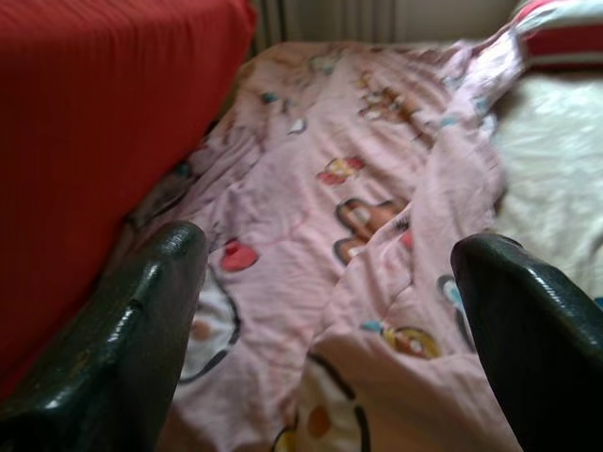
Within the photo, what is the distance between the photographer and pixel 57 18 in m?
0.267

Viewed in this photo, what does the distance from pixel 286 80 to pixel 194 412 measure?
96.7cm

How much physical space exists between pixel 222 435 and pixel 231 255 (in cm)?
25.3

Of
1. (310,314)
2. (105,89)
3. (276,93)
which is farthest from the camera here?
(276,93)

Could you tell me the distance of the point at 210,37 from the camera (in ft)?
1.737

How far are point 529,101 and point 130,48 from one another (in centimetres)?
96.9

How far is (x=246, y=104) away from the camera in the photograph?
93.1 centimetres

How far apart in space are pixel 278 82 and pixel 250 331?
2.687 feet

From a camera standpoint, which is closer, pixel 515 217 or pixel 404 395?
pixel 404 395

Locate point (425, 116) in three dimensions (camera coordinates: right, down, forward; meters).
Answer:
(0.289, -0.258, 0.871)

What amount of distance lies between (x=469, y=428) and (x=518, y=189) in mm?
510

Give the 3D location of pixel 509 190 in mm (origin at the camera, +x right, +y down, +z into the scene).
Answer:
(385, -66, 687)

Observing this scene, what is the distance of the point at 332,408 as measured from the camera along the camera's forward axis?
372mm

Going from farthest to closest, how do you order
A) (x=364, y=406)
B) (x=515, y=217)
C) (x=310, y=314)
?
(x=515, y=217), (x=310, y=314), (x=364, y=406)

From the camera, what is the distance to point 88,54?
29.6cm

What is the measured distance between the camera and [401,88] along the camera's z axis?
40.67 inches

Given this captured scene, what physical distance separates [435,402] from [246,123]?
0.717 metres

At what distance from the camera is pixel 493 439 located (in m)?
0.316

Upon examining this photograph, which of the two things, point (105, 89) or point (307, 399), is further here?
point (307, 399)

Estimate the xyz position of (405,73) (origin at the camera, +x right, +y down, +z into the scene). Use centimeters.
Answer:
(31.0, -45.7, 111.2)

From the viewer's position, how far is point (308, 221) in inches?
25.14

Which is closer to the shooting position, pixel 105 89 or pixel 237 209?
pixel 105 89

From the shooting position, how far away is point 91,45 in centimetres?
29.9
